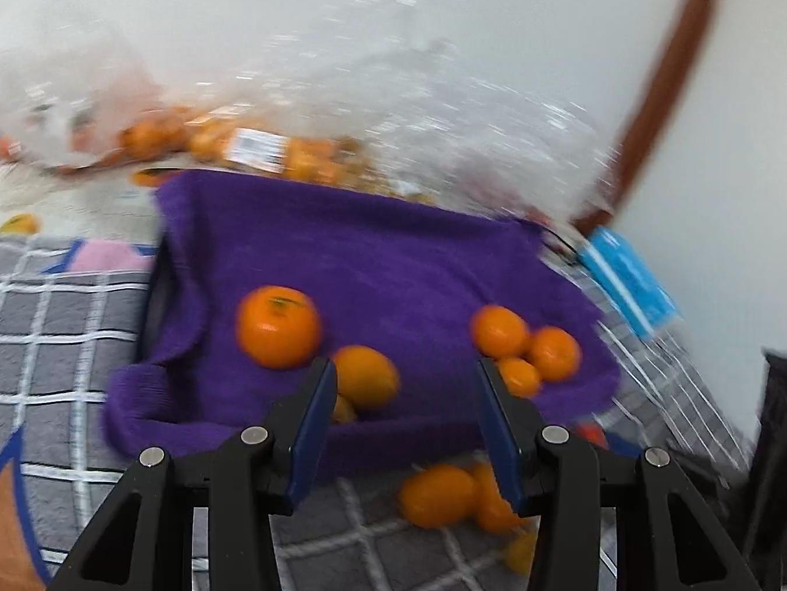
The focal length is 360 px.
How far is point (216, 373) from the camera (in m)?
0.158
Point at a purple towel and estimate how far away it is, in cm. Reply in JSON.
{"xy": [395, 277], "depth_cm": 28.2}
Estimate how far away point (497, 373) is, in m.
0.109
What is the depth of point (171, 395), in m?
0.124
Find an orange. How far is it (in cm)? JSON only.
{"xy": [279, 329], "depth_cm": 16.1}
